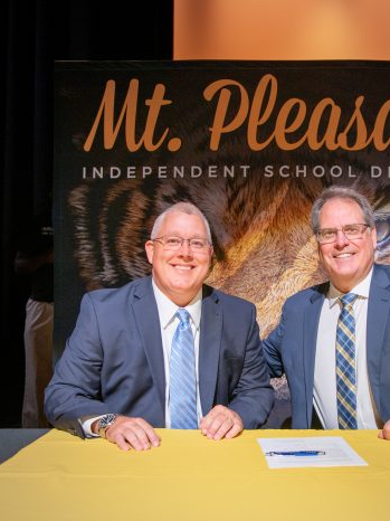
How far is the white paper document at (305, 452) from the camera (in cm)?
163.9
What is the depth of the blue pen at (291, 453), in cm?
163.3
